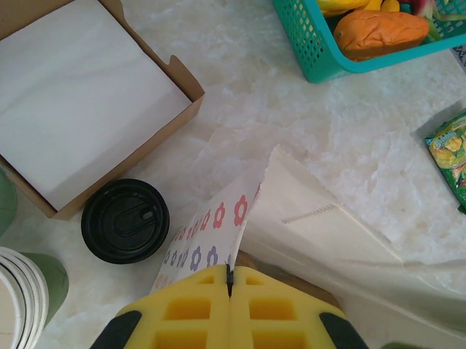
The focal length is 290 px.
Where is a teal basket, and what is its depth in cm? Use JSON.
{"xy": [322, 62], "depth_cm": 36.9}
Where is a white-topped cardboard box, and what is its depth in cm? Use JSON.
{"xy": [18, 14], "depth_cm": 31.2}
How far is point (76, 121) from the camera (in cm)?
32.5
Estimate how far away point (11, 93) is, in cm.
31.2
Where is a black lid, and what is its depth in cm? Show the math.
Position in the image: (125, 219)
Opposite edges: (81, 221), (169, 221)
Span in pixels = 169 - 81 = 88 px
Actual span ≈ 8.9 cm
Distance from the camera = focal length · actual span / span in pixels = 290 · 8.9 / 88 = 29.3 cm
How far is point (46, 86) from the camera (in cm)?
32.4
